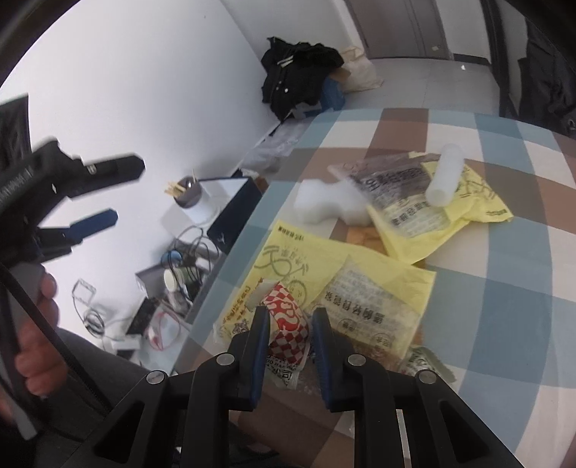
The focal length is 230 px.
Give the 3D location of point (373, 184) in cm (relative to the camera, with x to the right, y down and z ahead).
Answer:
(6.5, -3.8, 16.9)

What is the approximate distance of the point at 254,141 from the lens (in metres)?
1.144

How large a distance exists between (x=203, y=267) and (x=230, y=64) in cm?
95.3

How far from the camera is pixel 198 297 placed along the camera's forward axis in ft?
2.138

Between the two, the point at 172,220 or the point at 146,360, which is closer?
the point at 146,360

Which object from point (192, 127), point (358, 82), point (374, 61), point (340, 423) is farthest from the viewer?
point (374, 61)

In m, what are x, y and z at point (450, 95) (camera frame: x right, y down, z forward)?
(0.928, -0.834, 0.946)

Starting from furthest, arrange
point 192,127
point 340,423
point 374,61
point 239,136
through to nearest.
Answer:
point 374,61, point 239,136, point 192,127, point 340,423

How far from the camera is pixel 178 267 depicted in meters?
0.751

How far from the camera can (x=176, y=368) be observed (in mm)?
175

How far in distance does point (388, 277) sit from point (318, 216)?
91 millimetres

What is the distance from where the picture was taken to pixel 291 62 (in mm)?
912

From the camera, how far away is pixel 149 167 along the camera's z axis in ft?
2.573

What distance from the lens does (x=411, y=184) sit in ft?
0.537

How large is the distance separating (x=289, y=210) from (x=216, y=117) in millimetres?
941

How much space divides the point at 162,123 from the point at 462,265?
1.010 m

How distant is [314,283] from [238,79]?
116.7cm

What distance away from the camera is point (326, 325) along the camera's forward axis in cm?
9.9

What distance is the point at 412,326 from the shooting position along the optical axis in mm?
105

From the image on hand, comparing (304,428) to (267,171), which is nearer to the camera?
(304,428)

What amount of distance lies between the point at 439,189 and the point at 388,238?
5.4 cm

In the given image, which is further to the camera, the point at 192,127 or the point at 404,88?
the point at 404,88

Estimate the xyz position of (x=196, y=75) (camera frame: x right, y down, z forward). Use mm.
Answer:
(-398, -705, 800)
